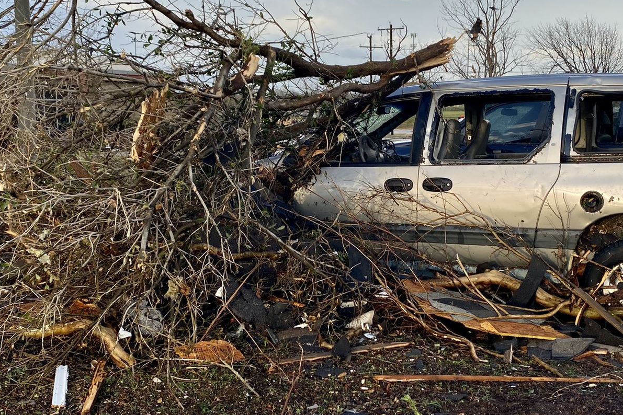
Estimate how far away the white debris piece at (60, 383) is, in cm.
366.5
